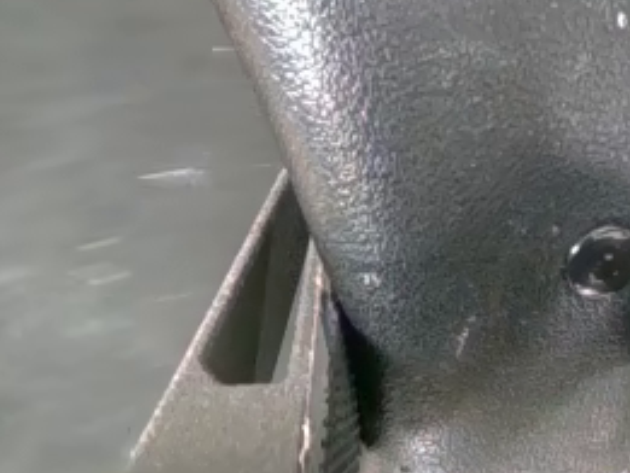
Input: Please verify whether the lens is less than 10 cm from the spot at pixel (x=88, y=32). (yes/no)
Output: no
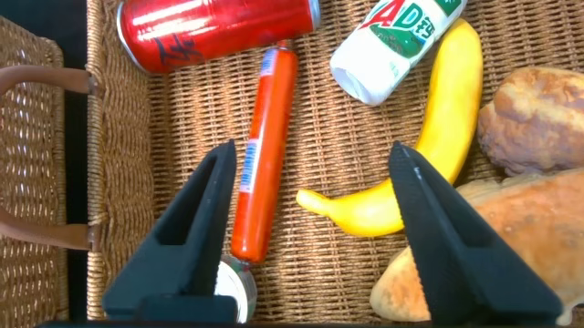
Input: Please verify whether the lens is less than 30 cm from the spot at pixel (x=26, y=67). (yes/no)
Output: yes
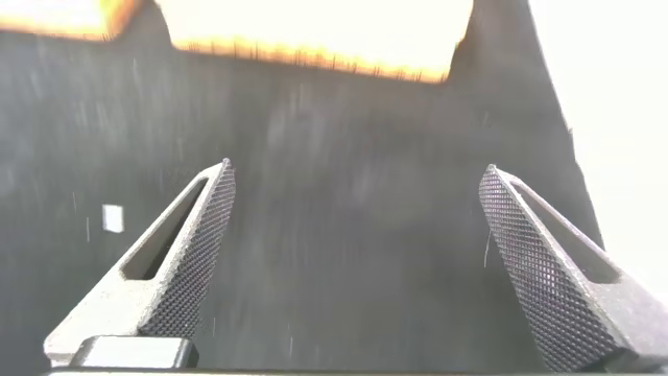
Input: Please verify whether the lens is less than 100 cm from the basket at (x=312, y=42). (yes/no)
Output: yes
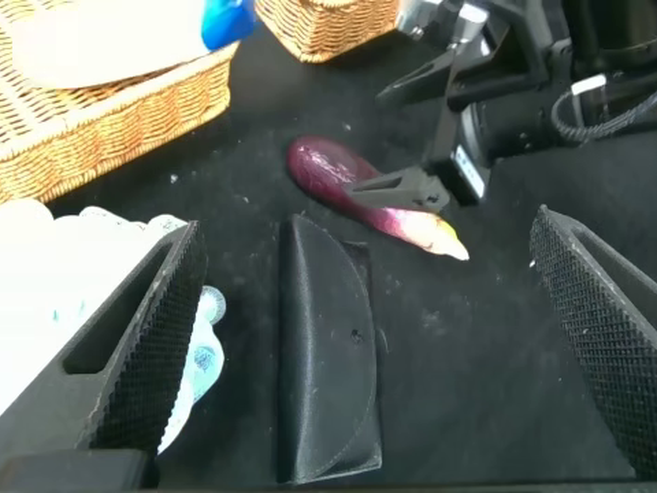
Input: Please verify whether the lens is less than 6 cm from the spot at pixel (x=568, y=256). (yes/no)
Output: no
